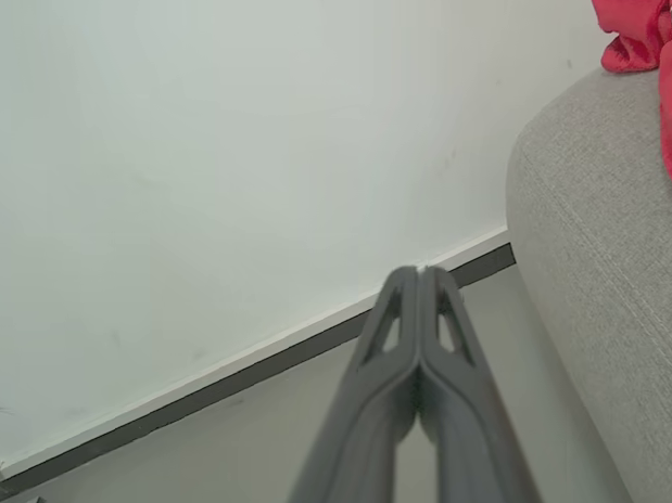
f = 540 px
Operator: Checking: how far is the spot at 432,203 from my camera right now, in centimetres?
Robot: 75
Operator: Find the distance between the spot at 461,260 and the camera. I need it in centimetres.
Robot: 78
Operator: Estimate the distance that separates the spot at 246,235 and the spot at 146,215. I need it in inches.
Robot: 5
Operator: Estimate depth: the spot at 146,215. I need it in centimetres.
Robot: 76
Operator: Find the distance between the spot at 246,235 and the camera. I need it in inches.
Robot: 31
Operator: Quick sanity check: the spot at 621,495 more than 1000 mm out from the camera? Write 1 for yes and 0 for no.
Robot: 0
